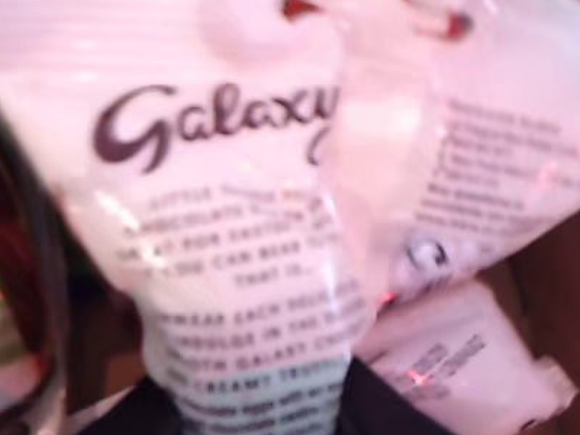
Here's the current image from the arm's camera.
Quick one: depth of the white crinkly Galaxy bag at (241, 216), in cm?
roughly 8.9 centimeters
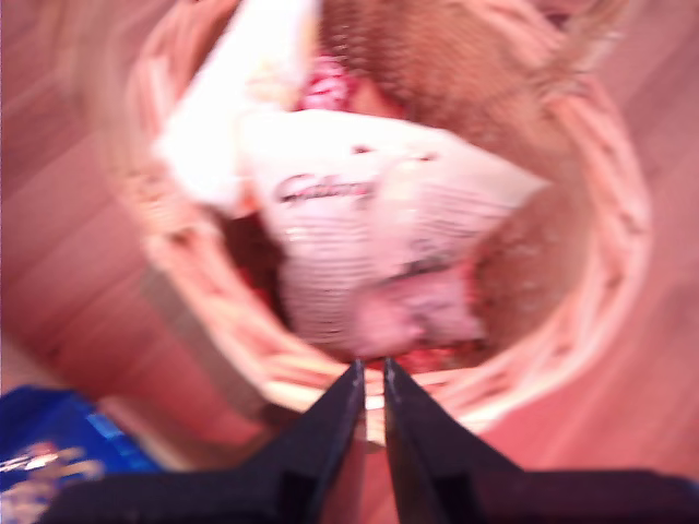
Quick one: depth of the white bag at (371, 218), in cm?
roughly 20.7 centimeters
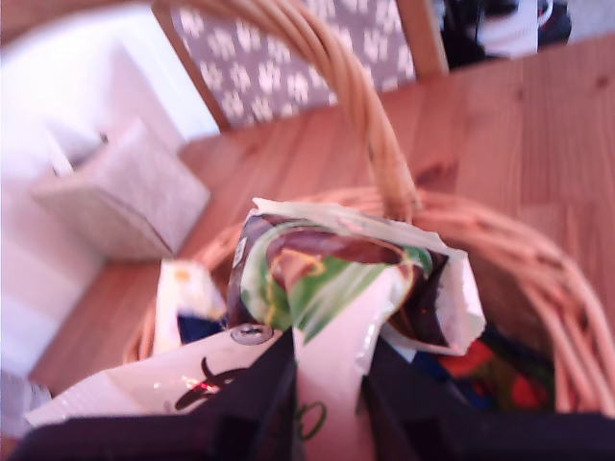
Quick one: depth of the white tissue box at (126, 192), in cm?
roughly 43.0 centimeters
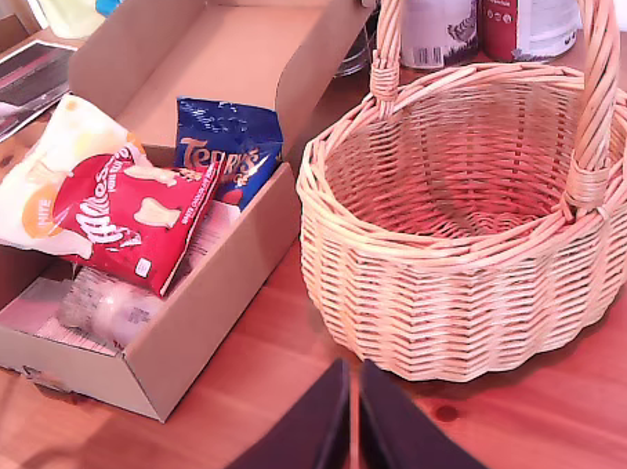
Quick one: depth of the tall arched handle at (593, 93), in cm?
roughly 26.8 centimeters
